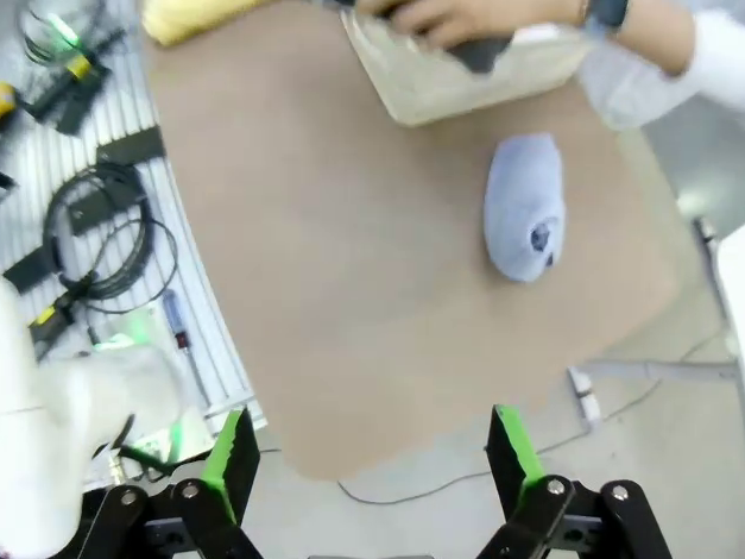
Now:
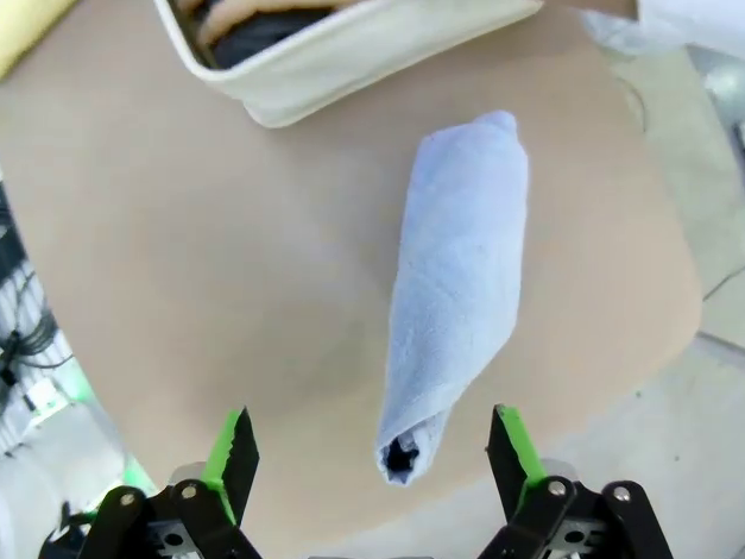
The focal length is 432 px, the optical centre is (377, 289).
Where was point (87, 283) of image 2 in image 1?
[233, 205]
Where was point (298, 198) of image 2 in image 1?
[417, 169]
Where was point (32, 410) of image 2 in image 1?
[94, 344]
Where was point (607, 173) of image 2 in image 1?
[603, 183]
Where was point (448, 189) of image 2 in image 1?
[521, 163]
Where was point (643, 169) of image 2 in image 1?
[625, 184]
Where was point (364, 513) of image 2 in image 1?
[441, 419]
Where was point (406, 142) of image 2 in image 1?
[486, 148]
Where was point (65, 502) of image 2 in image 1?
[130, 417]
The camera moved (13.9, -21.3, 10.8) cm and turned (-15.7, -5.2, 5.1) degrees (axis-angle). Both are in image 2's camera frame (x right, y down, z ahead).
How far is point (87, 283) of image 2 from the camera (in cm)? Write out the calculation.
Same point in image 1: (233, 205)
Lens distortion: too large to triangulate
Depth ≈ 35.4 cm
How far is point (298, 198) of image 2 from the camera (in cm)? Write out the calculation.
Same point in image 1: (417, 169)
Lens distortion: small
Without the rotation = (417, 169) rotated by (15.7, 5.2, -5.1) degrees = (447, 19)
Disparity in y = 19 − 198 = -179 px
Pixels from centre = 19 − 289 = -270 px
Depth = (focal length × move down − pixels from centre × move ahead) / disparity = (432 × (-21.3) − (-270) × 10.8) / (-179) = (-9201.6 − (-2916)) / (-179) = -6285.6 / (-179) = 35.1 cm
